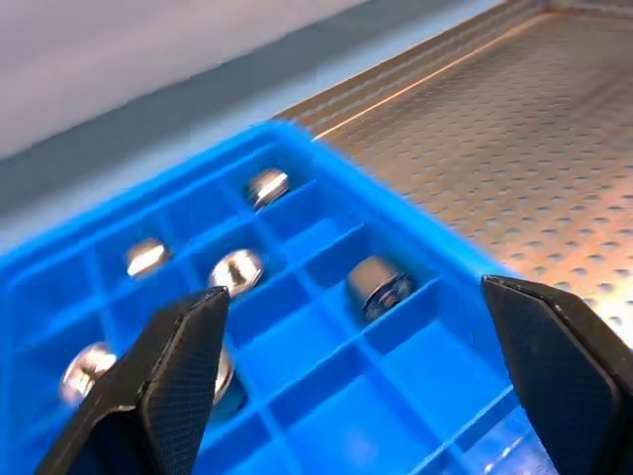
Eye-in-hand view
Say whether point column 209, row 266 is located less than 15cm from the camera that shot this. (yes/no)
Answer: No.
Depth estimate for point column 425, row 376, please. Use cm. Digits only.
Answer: 19.7
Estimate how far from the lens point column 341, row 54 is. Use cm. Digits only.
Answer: 51.2
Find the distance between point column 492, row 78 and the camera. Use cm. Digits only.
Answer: 41.8
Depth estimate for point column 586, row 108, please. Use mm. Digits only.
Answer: 341
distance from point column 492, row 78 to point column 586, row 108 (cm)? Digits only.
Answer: 10.8
